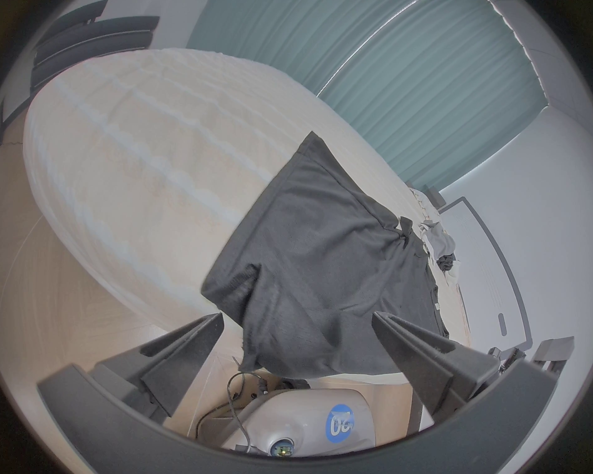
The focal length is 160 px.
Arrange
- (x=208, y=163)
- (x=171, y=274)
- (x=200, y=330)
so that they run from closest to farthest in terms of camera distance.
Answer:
(x=200, y=330), (x=171, y=274), (x=208, y=163)

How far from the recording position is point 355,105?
1.16 metres

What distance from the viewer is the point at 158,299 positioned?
0.10 m

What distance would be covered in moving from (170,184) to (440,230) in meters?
0.93

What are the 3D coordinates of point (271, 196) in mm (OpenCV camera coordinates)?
(-28, -44, 174)

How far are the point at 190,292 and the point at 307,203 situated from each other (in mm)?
156

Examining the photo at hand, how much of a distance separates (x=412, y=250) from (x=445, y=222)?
1506 mm

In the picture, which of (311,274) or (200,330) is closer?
(200,330)

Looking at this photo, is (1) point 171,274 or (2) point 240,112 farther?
(2) point 240,112

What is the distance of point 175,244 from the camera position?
0.10m

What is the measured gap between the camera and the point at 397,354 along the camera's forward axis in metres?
0.06

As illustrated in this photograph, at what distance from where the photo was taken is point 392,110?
3.604ft

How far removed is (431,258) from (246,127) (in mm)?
812

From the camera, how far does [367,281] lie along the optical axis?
0.19 m

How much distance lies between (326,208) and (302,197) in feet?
0.13

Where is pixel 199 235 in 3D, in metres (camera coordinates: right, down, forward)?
(-0.075, -0.001, 0.114)

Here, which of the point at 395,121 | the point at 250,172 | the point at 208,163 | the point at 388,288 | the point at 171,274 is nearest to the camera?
the point at 171,274

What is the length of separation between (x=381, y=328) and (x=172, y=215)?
16.3 cm

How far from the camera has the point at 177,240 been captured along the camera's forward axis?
0.10 m

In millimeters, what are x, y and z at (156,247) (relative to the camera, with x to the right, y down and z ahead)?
(-101, 8, 94)

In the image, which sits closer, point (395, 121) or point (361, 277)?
point (361, 277)

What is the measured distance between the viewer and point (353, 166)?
435mm

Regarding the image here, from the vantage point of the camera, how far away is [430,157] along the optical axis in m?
1.30
